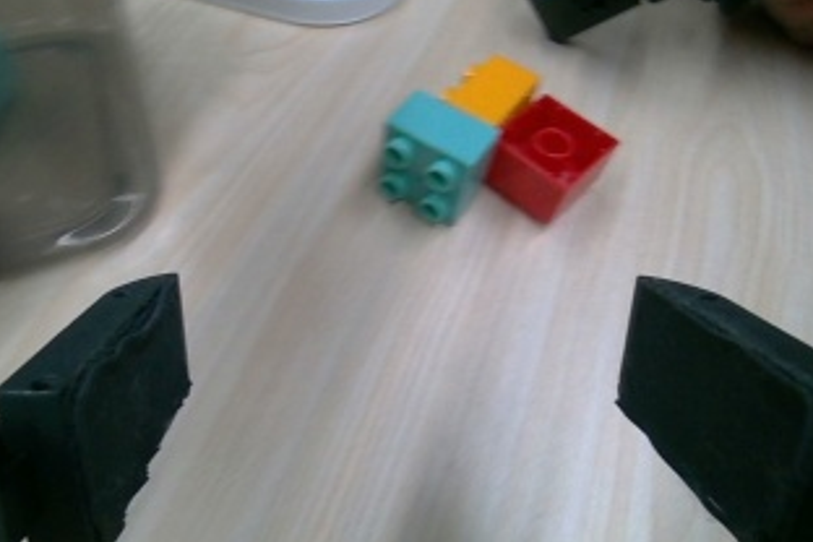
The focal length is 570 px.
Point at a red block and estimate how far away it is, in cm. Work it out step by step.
Pixel: (556, 149)
Opposite edges: (515, 205), (575, 114)
Size in the image = √((575 - 515)² + (205 - 114)²) = 109 px
True size ≈ 3.8 cm
Distance from the camera = focal length · true size / size in the image = 570 · 3.8 / 109 = 19.9 cm
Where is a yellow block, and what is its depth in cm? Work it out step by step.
Pixel: (499, 87)
Opposite edges: (468, 75), (524, 103)
Size in the image = √((524 - 468)² + (103 - 75)²) = 63 px
True size ≈ 2.1 cm
Distance from the camera = focal length · true size / size in the image = 570 · 2.1 / 63 = 19.0 cm
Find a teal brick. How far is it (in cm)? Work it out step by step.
Pixel: (441, 142)
Opposite edges: (409, 203), (455, 109)
Size in the image = √((455 - 409)² + (203 - 109)²) = 105 px
True size ≈ 3.4 cm
Distance from the camera = focal length · true size / size in the image = 570 · 3.4 / 105 = 18.5 cm
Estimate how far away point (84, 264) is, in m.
0.184
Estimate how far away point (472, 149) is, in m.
0.174
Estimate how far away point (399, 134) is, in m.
0.179
